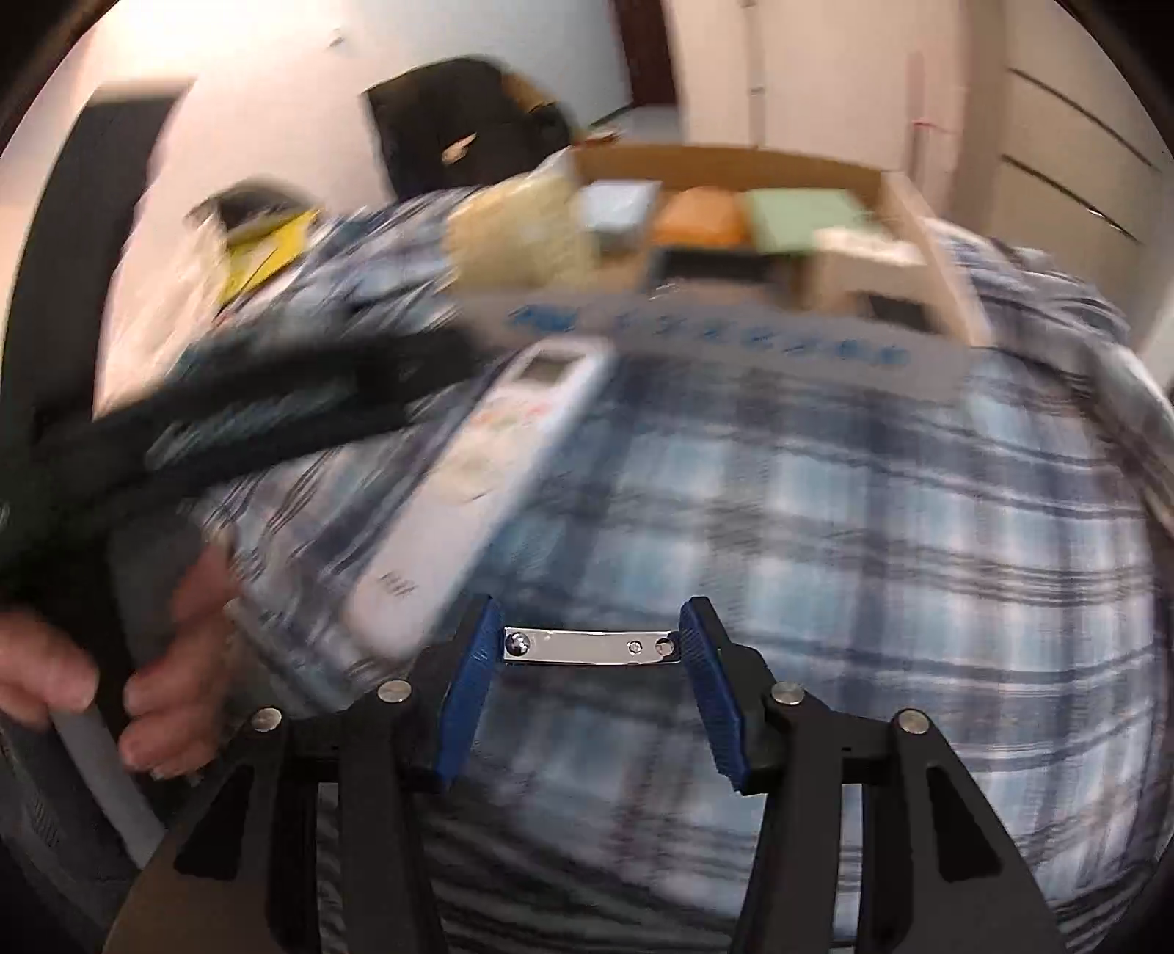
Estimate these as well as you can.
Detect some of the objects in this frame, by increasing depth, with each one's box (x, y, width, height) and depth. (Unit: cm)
- cardboard box: [459, 144, 534, 257]; 13.7 cm
- white remote control: [343, 335, 271, 325]; 15.0 cm
- orange object: [652, 186, 99, 62]; 21.6 cm

